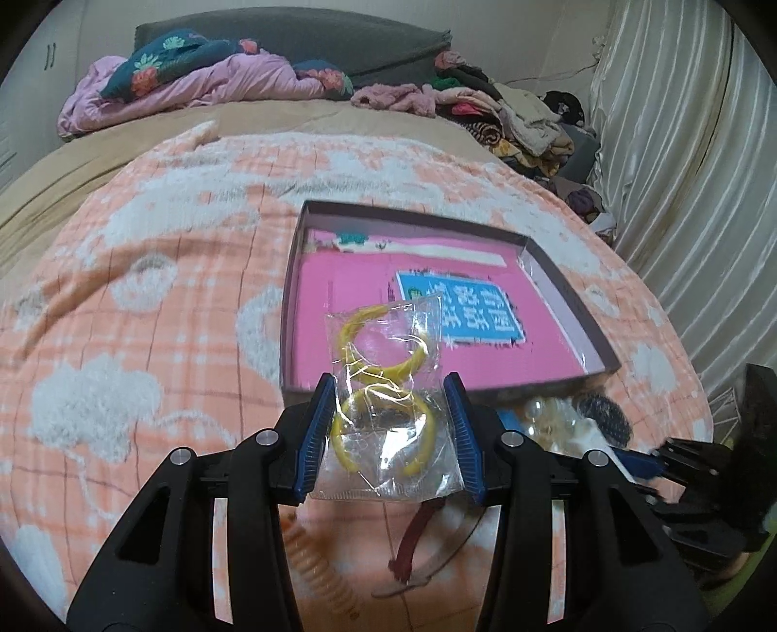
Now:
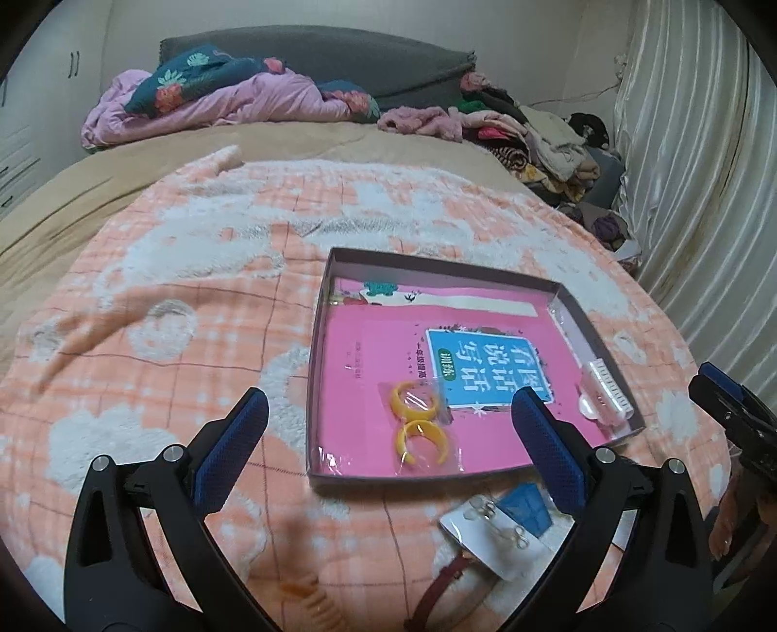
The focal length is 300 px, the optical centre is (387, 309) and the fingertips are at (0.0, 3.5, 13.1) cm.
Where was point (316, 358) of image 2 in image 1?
[290, 290]
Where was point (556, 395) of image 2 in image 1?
[528, 335]
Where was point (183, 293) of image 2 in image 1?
[164, 247]
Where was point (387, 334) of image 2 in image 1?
[359, 275]
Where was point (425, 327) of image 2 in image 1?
[395, 269]
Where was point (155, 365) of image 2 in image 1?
[136, 315]
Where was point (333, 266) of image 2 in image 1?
[306, 217]
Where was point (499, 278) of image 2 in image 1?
[468, 230]
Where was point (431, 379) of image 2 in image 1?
[402, 314]
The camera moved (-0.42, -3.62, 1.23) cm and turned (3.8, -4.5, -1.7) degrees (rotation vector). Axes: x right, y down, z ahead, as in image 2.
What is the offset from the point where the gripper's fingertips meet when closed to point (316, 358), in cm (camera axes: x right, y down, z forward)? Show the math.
In image 1: (290, 290)
Lens distortion: small
Without the rotation = (290, 290) rotated by (-3.8, 4.5, 1.7) degrees = (316, 308)
Disparity in y = 308 − 358 = -50 px
Pixels from centre = 308 − 309 = -1 px
Depth = (focal length × move down − pixels from centre × move ahead) / disparity = (300 × (-3.62) − (-1) × 1.23) / (-50) = (-1086 − (-1.23)) / (-50) = -1084.77 / (-50) = 21.7 cm
Right of the camera ≈ -5.4 cm
Down from the camera ≈ 3.6 cm
From the fingertips = (right, down, depth) − fingertips = (-5.4, 3.6, 21.7) − (0.0, 3.5, 13.1) = (-5.4, 0.1, 8.6) cm
Would closing now pinch that exact spot? no
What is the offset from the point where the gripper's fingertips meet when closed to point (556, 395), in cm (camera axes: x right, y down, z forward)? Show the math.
In image 1: (528, 335)
Lens distortion: too large to triangulate
Depth ≈ 25.5 cm
Right of the camera ≈ 16.8 cm
Down from the camera ≈ 8.6 cm
From the fingertips = (right, down, depth) − fingertips = (16.8, 8.6, 25.5) − (0.0, 3.5, 13.1) = (16.8, 5.1, 12.4) cm
Would closing now pinch that exact spot? no
